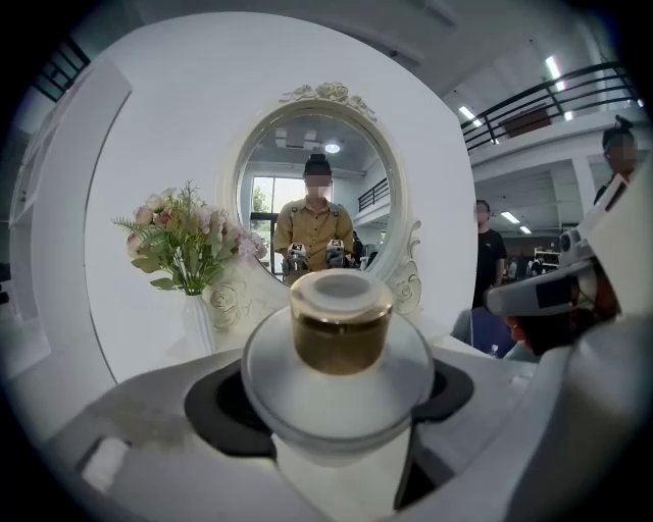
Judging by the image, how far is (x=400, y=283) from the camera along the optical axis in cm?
43.4

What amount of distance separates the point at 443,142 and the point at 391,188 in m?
0.469

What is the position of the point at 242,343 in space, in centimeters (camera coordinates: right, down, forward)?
(-20.0, 18.4, 30.4)

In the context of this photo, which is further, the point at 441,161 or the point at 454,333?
the point at 454,333

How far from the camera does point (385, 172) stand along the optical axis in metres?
0.428

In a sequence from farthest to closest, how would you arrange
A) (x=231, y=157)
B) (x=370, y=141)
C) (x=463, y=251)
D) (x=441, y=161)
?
(x=463, y=251), (x=441, y=161), (x=370, y=141), (x=231, y=157)

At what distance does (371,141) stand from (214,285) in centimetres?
61.1

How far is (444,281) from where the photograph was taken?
0.523 meters

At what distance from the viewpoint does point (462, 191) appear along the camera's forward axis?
552 millimetres

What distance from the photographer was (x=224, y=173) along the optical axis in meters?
0.292

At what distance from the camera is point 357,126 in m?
0.392

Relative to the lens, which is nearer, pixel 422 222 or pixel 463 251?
pixel 422 222

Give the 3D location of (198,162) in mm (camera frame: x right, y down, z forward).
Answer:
(-341, -263, 286)

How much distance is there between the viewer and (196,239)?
0.219 metres

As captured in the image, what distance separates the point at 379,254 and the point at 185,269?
46.1 centimetres

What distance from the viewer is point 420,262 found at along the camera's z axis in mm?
463

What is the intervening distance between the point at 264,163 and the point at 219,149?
12.4cm
